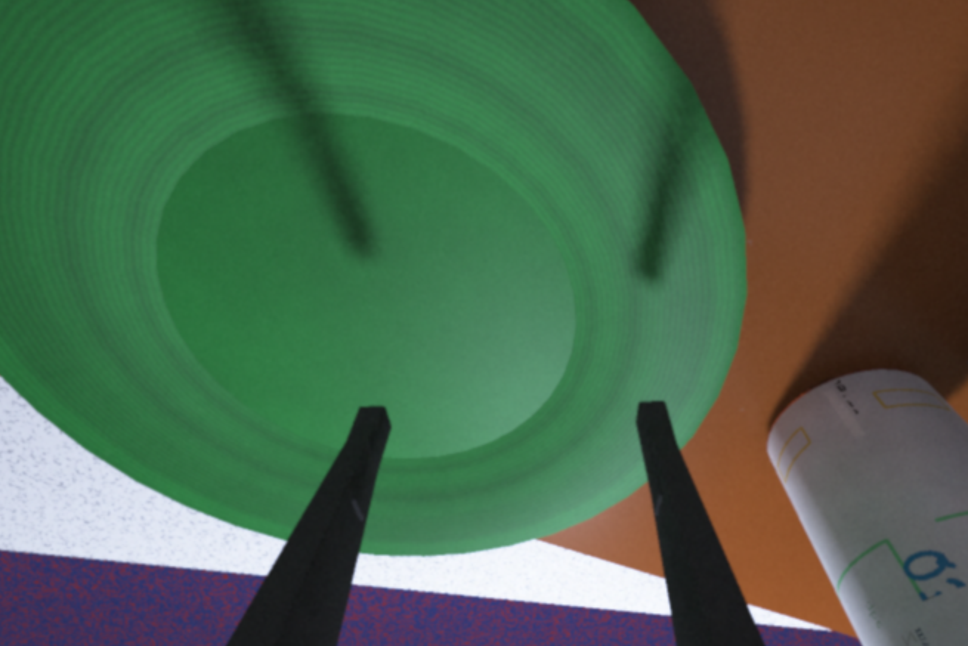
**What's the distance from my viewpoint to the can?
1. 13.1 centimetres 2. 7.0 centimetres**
1

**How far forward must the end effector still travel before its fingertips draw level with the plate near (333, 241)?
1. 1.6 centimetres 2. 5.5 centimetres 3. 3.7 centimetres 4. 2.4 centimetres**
3

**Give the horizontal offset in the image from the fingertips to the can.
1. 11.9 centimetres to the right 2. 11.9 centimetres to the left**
1

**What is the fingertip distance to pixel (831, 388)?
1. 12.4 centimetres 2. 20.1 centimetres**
1

